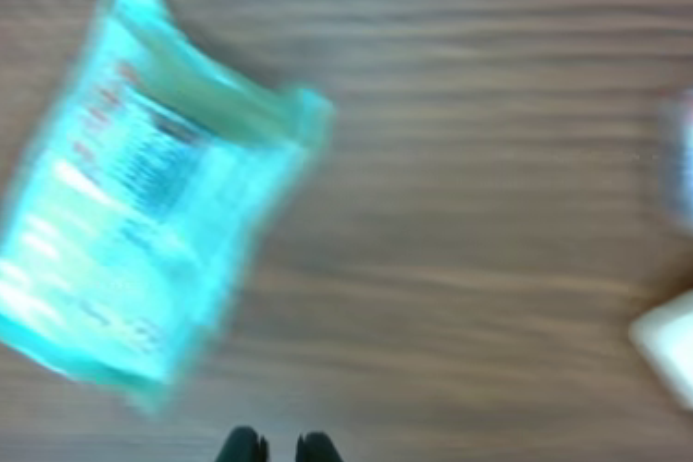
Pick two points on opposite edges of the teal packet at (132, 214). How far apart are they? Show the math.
Actual size ≈ 11.5 cm
Edges: (50, 366), (216, 62)
Size in the image = sqrt((216 - 50)^2 + (366 - 62)^2) = 346 px
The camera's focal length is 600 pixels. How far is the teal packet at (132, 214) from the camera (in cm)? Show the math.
Distance = focal length * actual size / size in the image = 600 * 11.5 / 346 = 19.9 cm
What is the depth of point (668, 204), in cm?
23.1
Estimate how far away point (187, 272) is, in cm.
19.4
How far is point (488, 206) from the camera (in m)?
0.223
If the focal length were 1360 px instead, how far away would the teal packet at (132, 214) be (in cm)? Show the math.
Distance = focal length * actual size / size in the image = 1360 * 11.5 / 346 = 45.2 cm
